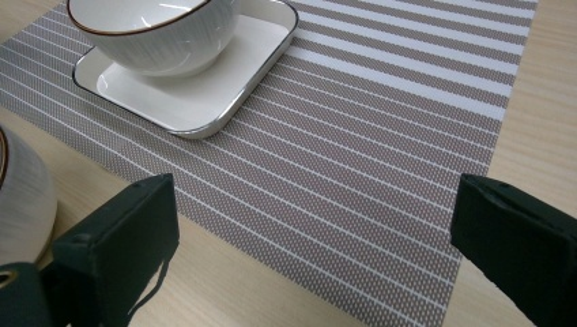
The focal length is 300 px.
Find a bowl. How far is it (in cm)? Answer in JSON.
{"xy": [165, 37], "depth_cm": 18.4}
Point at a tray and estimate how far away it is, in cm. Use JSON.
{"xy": [191, 105], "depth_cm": 22.8}
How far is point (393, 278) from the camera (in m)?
0.15
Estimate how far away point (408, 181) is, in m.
0.18
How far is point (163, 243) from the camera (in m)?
0.08
